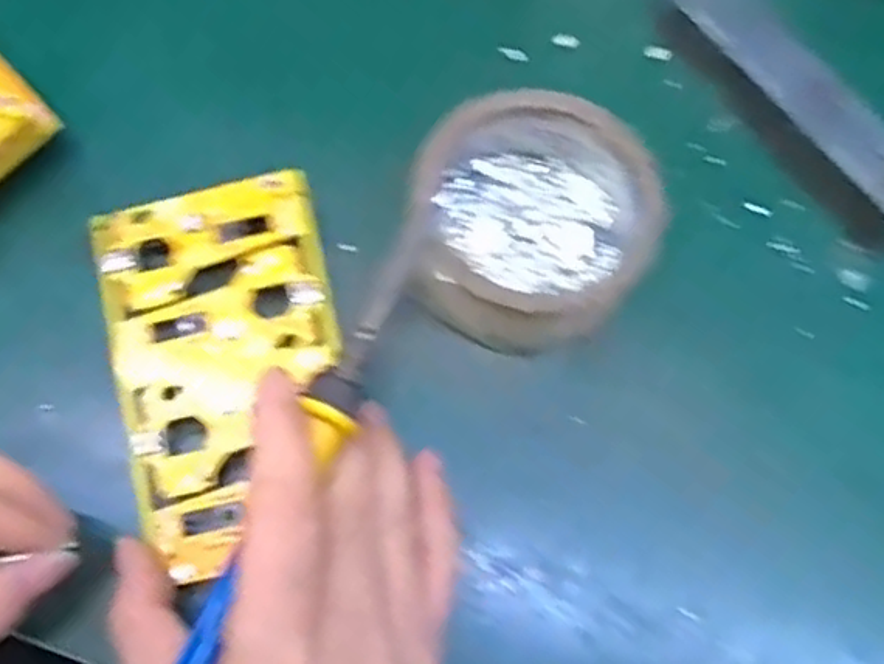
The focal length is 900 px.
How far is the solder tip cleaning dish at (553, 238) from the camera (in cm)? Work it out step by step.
Opposite edges: (537, 89), (537, 352)
Actual span ≈ 9.6 cm
Span in pixels = 352 - 89 = 263 px
Distance = focal length * actual span / span in pixels = 900 * 9.6 / 263 = 32.9 cm
